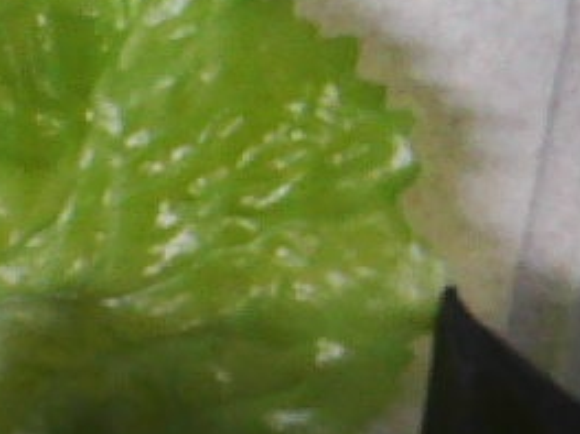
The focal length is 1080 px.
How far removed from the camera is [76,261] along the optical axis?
5.39 inches

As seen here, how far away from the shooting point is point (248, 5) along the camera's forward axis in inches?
5.45

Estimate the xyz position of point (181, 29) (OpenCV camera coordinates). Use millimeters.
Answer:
(-14, -25, 141)

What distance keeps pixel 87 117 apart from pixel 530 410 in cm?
8.2

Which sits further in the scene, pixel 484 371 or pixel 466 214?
pixel 466 214

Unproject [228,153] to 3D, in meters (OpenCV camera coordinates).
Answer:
(-0.008, -0.008, 0.133)

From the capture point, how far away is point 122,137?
0.14 m

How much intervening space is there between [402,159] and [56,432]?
0.180 feet

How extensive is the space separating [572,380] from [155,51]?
6.5 centimetres

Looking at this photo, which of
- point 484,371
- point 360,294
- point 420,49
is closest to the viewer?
point 484,371

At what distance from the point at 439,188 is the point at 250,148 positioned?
0.094ft

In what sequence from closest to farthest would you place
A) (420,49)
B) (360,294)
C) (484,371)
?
(484,371)
(360,294)
(420,49)

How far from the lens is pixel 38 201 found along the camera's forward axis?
14.7 centimetres

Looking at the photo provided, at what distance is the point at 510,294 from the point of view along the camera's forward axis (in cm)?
14.1

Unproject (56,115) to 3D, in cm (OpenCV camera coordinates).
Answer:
(-3.4, -1.5, 15.7)

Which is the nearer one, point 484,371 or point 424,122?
point 484,371

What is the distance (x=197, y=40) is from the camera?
0.453ft

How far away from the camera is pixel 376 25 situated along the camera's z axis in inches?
6.14

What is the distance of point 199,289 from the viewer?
133mm

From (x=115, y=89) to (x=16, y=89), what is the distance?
0.02 m

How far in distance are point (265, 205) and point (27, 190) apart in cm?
3.8

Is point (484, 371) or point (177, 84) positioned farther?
point (177, 84)

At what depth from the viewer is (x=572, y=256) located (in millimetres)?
140
